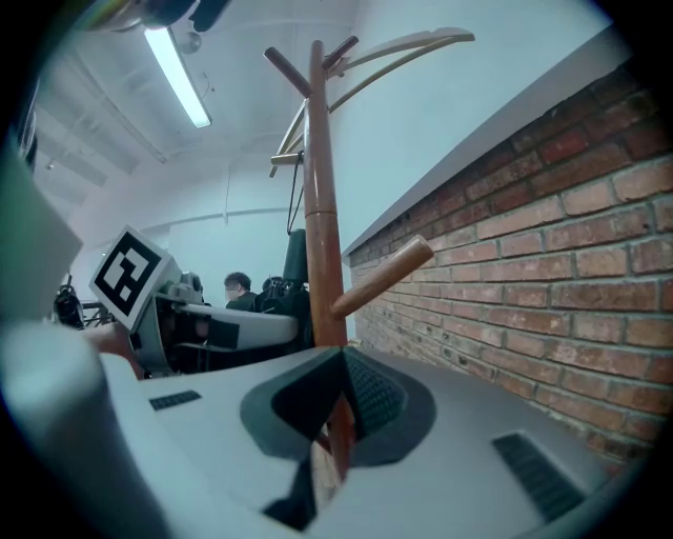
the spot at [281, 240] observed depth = 194 centimetres.
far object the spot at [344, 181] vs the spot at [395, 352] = The spot at [344, 181].
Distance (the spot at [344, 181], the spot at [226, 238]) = 165 centimetres.
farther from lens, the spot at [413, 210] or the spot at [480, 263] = The spot at [413, 210].
